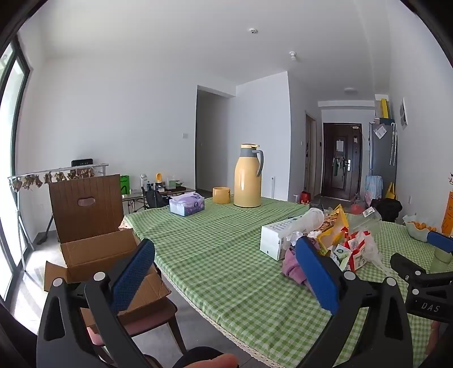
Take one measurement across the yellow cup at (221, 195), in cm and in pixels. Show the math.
Real size: about 9.4 cm
Opposite edges: (212, 195), (230, 195)
Size in pixels = 230 - 212 = 18 px
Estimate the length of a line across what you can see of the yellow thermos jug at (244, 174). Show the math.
Real size: about 13.6 cm
Opposite edges: (234, 174), (261, 176)
Size in pixels = sqrt((261 - 234)^2 + (176 - 174)^2) = 27 px
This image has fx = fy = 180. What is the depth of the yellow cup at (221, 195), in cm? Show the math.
Depth = focal length * real size / size in pixels = 180 * 9.4 / 18 = 94.0 cm
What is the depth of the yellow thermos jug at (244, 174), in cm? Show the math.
Depth = focal length * real size / size in pixels = 180 * 13.6 / 27 = 90.7 cm
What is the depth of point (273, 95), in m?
3.096
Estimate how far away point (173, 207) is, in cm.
75.8
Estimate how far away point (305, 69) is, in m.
2.525
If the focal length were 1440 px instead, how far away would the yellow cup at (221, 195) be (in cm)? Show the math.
Depth = focal length * real size / size in pixels = 1440 * 9.4 / 18 = 752.0 cm
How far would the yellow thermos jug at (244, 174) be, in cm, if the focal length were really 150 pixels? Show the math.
Depth = focal length * real size / size in pixels = 150 * 13.6 / 27 = 75.6 cm
